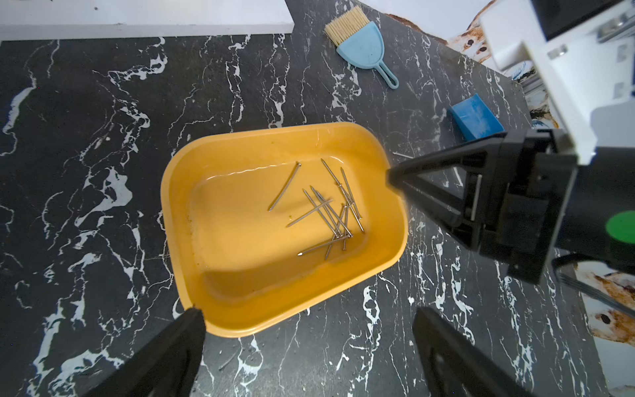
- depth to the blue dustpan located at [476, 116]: 49.0 cm
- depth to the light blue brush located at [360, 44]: 39.8 cm
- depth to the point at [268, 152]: 25.6 cm
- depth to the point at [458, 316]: 34.1 cm
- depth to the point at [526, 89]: 64.0 cm
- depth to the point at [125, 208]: 21.8 cm
